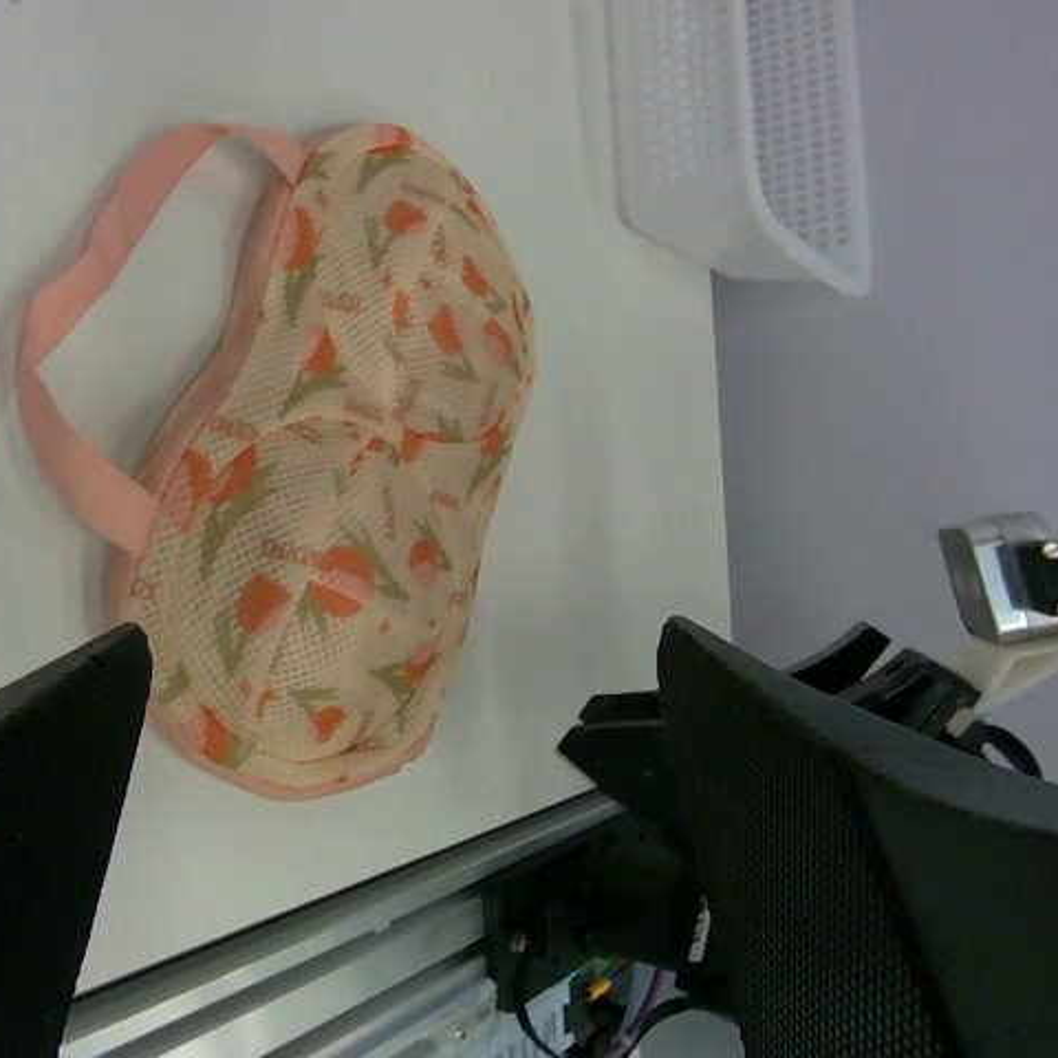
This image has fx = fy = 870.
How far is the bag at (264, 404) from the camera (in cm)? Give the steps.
Physical span ~ 26.5 cm
Edge pixels: (173, 744), (338, 129)
Span in the image = sqrt((338 - 173)**2 + (744 - 129)**2) = 637 px
Depth = focal length * physical span / span in the image = 870 * 26.5 / 637 = 36.2 cm
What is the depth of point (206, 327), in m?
0.346
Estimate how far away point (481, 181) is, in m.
0.483
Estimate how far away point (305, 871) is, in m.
0.366
